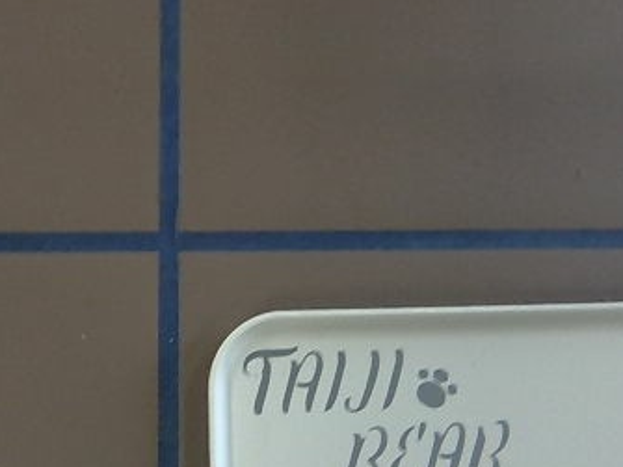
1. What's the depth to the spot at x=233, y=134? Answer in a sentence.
The distance from the camera to the spot at x=233, y=134 comes out to 426 mm.
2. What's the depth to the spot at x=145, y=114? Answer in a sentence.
The distance from the camera to the spot at x=145, y=114 comes out to 419 mm.
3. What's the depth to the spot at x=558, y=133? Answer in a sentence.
The distance from the camera to the spot at x=558, y=133 comes out to 456 mm.
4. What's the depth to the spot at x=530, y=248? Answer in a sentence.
The distance from the camera to the spot at x=530, y=248 comes out to 447 mm.
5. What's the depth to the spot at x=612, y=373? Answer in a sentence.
The distance from the camera to the spot at x=612, y=373 comes out to 446 mm.
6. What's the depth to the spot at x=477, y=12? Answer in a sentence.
The distance from the camera to the spot at x=477, y=12 comes out to 455 mm.
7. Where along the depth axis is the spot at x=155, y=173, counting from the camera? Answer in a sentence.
The depth at the spot at x=155, y=173 is 417 mm.
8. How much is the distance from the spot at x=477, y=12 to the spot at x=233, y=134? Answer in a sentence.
Taking depth into account, the spot at x=477, y=12 and the spot at x=233, y=134 are 140 mm apart.
